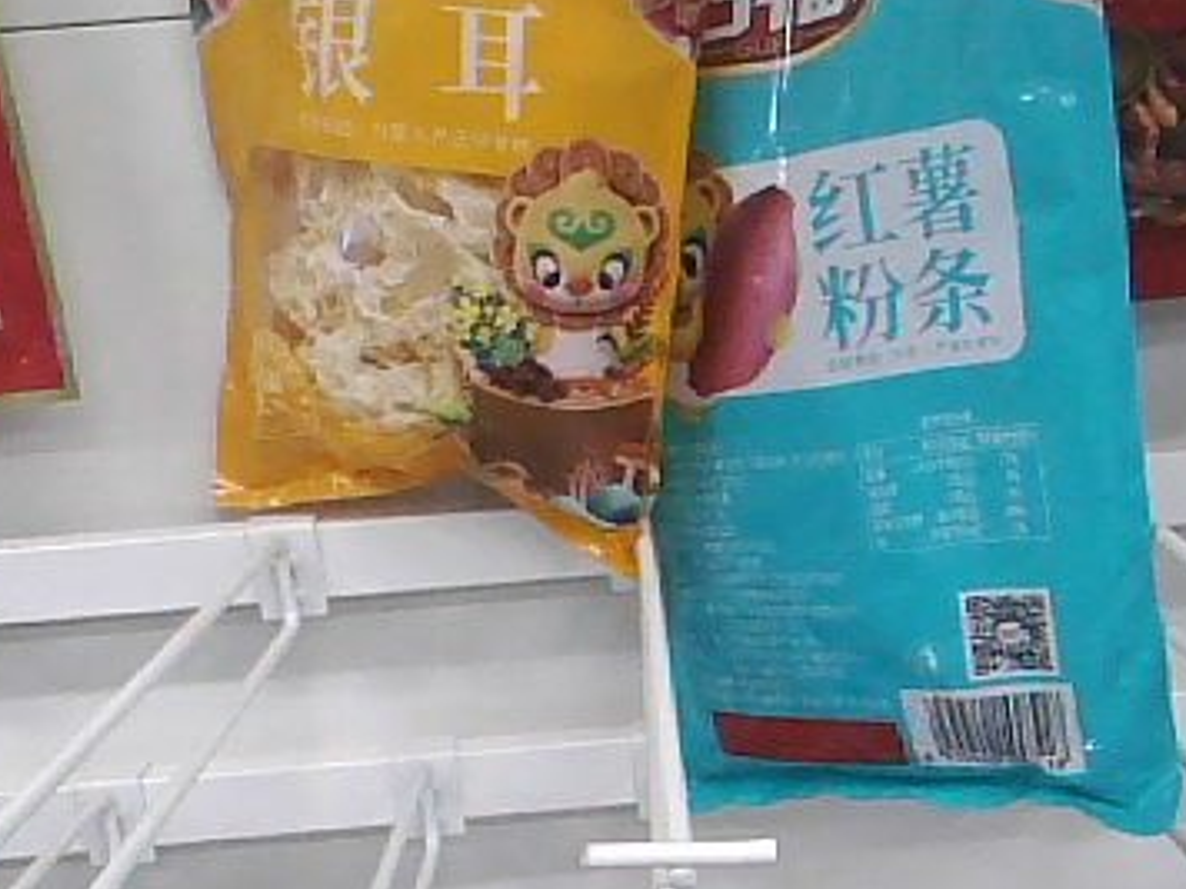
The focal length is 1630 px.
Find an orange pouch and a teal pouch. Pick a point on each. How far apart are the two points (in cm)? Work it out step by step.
Orange pouch: at (451, 211), depth: about 52.3 cm
Teal pouch: at (911, 377), depth: about 51.4 cm
Offset in the image plane: about 15.6 cm
Depth offset = 52.3 - 51.4 = 0.9 cm
Total distance = sqrt(offset in the image plane^2 + depth offset^2) = sqrt(15.6^2 + 0.9^2) = 15.6 cm
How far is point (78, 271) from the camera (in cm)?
59.9
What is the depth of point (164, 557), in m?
0.617
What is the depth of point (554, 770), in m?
0.651
